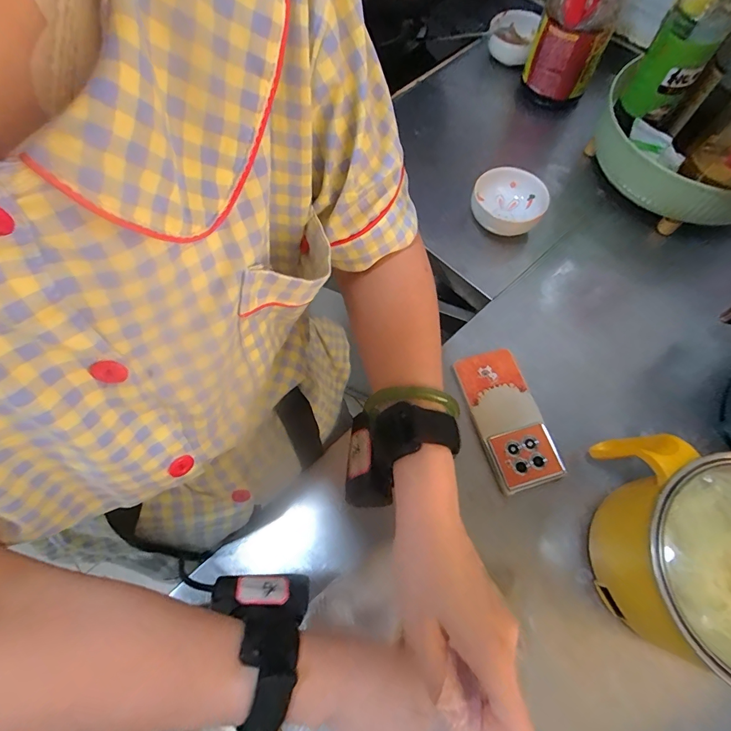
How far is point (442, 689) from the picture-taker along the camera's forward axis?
215 millimetres

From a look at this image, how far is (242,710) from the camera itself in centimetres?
23.1

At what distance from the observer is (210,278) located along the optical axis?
200mm

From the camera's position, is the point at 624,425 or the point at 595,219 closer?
the point at 624,425

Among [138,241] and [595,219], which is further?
[595,219]

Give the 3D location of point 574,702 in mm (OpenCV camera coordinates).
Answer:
(199, 322, 384)

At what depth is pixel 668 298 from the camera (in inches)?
22.79

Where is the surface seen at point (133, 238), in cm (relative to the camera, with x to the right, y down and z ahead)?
(-9.2, -5.0, 15.8)

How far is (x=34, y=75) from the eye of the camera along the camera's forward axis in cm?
12.9

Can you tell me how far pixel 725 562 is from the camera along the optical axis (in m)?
0.326

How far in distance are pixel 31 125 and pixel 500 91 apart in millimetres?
829

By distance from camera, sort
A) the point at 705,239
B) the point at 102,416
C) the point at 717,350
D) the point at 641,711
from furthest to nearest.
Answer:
the point at 705,239, the point at 717,350, the point at 641,711, the point at 102,416

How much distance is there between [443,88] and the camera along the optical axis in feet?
2.673

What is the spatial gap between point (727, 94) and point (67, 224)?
2.517 feet

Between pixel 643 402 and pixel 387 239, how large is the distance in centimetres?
47.7

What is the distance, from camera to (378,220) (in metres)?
0.268

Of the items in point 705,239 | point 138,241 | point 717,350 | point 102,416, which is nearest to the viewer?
point 138,241

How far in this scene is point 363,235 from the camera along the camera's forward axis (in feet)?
0.886

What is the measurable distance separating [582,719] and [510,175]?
0.641m

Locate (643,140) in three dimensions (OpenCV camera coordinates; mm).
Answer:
(351, -284, 508)

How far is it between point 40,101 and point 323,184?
0.132 m

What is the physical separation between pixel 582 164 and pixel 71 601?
83.5cm

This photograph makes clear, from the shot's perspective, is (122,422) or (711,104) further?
(711,104)
